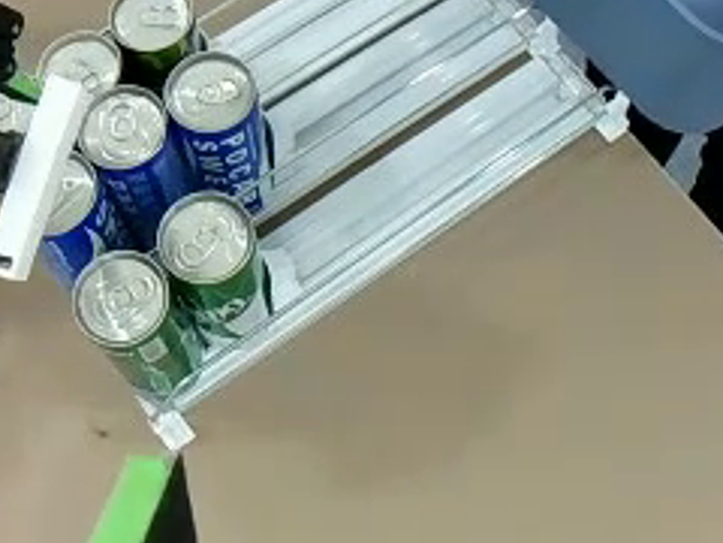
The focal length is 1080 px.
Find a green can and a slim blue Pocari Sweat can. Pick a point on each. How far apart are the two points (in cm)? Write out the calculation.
Green can: at (209, 242), depth: about 55.6 cm
Slim blue Pocari Sweat can: at (82, 227), depth: about 56.5 cm
Offset in the image plane: about 7.5 cm
Depth offset = 56.5 - 55.6 = 0.9 cm
Straight-line distance = sqrt(offset in the image plane^2 + depth offset^2) = sqrt(7.5^2 + 0.9^2) = 7.6 cm
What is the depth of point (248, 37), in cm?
76.2
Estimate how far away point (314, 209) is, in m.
0.71
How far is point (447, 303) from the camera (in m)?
0.70
